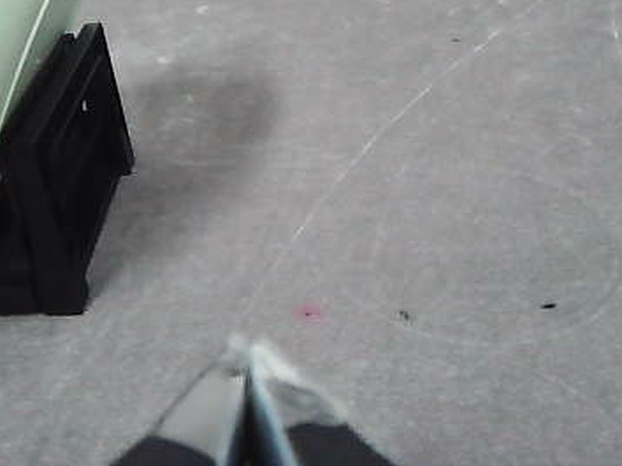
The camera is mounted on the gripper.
> camera to the surface at (13, 241) distance pls
Report lengths in cm.
The surface at (13, 241) sits about 30.4 cm away.
> Which is further into the scene, the surface at (501, 227) or the surface at (253, 53)?
The surface at (253, 53) is farther.
> between the surface at (434, 233) and the surface at (452, 118) which is further from camera
Probably the surface at (452, 118).
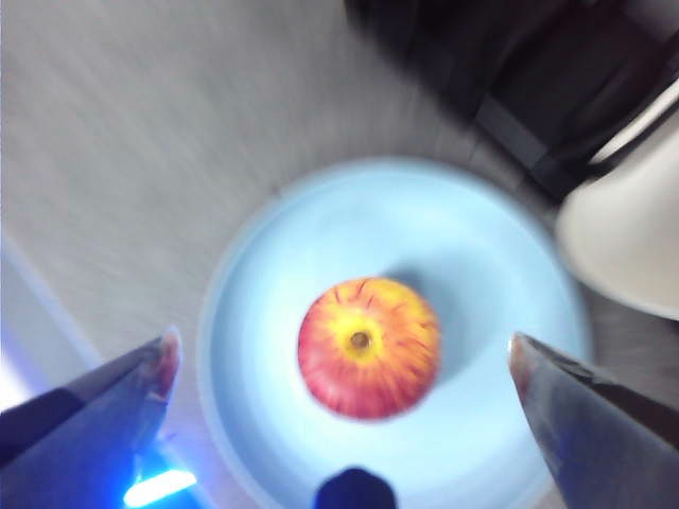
> camera to the surface at (522, 379) distance pls
Report lengths in cm.
The surface at (522, 379) sits about 10.6 cm away.
> Which is further into the scene, the surface at (556, 241) or the surface at (592, 402)?
The surface at (556, 241) is farther.
> between the surface at (573, 208) and the surface at (293, 185) which is further from camera
Probably the surface at (293, 185).
